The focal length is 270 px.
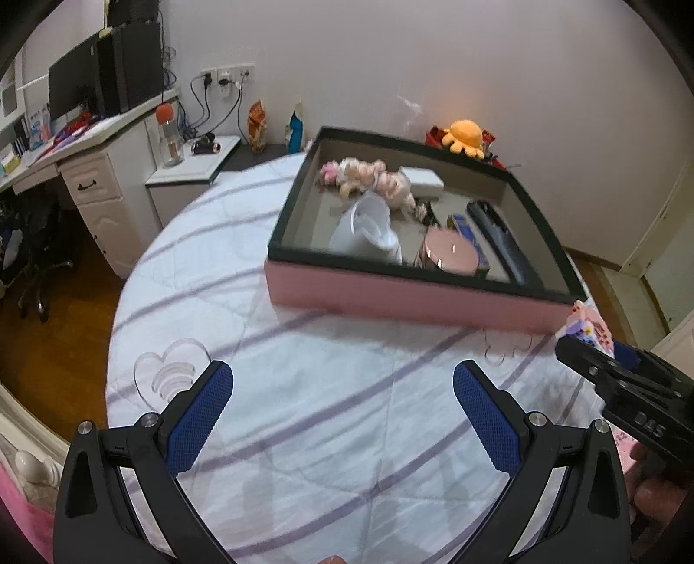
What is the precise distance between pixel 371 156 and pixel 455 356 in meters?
0.268

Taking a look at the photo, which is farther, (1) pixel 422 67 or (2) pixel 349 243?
(1) pixel 422 67

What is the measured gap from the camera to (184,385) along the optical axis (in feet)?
0.483

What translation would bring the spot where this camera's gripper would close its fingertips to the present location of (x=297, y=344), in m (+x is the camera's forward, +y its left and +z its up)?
(0.050, 0.030, -0.007)

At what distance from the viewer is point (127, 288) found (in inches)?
7.47

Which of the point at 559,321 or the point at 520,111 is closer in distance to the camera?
the point at 559,321

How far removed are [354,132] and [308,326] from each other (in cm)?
25.8

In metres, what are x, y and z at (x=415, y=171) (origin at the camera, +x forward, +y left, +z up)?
(0.314, -0.097, 0.147)

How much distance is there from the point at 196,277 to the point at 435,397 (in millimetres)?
210

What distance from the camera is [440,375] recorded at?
179 millimetres

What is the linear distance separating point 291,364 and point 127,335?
13.7cm

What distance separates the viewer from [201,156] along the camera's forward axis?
88.1 centimetres

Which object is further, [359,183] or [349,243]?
[359,183]

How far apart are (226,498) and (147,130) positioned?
1.136 metres

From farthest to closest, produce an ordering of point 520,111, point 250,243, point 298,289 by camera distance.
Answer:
1. point 520,111
2. point 250,243
3. point 298,289

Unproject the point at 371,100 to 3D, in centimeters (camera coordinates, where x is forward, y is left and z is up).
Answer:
(91.6, -13.1, 76.6)

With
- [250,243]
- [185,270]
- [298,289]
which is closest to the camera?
[298,289]

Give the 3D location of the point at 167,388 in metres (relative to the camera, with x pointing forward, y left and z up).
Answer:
(0.143, 0.117, -0.070)

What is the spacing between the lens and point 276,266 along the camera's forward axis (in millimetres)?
169

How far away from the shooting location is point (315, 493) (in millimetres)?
120

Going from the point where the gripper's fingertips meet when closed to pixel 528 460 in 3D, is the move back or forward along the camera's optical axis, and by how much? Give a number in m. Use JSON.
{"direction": "back", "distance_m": 0.084}

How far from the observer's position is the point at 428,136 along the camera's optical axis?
0.984 m

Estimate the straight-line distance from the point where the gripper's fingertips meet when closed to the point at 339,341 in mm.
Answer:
57

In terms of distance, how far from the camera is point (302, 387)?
16.2 cm

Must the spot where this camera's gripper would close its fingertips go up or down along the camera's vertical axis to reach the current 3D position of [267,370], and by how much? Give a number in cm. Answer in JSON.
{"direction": "down", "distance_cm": 2.2}

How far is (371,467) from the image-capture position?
13.4cm

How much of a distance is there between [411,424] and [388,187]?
21.2 cm
